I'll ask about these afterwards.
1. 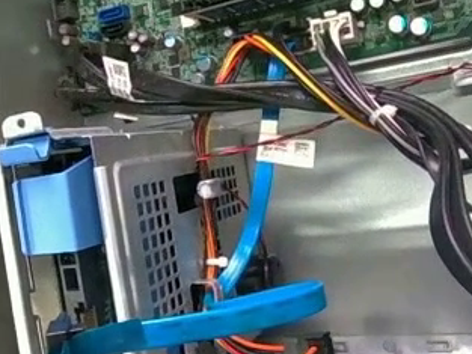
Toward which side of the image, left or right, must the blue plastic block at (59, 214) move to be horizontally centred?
right
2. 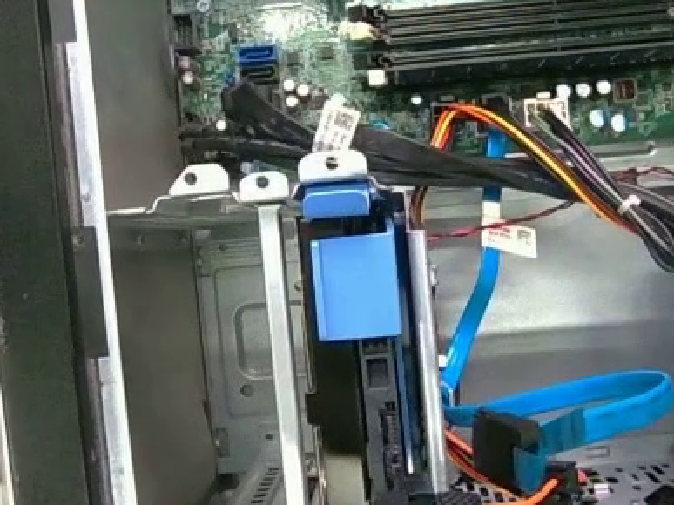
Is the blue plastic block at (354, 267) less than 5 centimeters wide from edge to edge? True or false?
True
